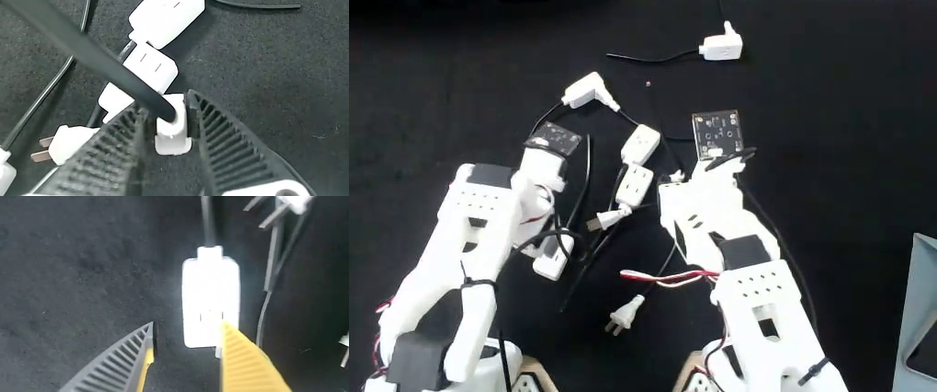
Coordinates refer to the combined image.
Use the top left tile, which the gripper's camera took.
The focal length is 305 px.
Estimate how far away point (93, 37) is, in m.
0.223
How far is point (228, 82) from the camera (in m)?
0.202
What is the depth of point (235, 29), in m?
0.214
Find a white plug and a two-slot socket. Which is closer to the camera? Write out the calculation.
White plug: pixel (172, 135), depth ≈ 11.5 cm
Two-slot socket: pixel (151, 67), depth ≈ 18.7 cm
Comparison: 11.5 < 18.7
Closer to the camera: white plug
